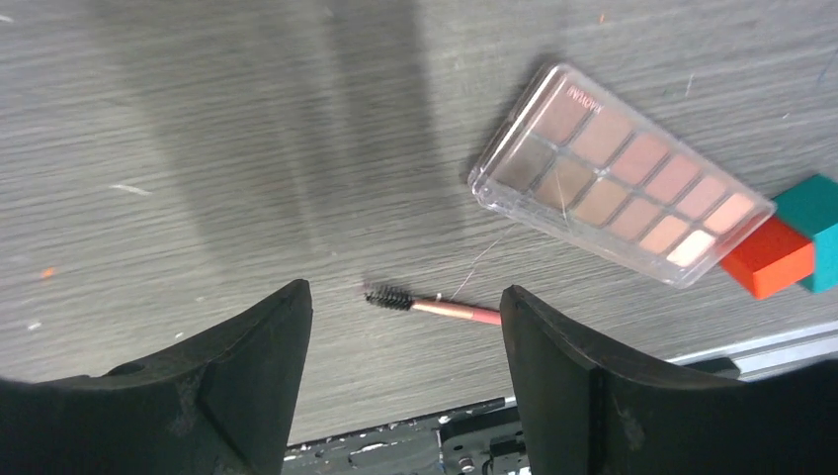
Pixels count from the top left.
Only counting the approach direction, the pink-handled spoolie brush is forward of the fingertip plane by 1.9 cm.
The lateral offset of the pink-handled spoolie brush from the gripper fingertips is 0.9 cm to the left.
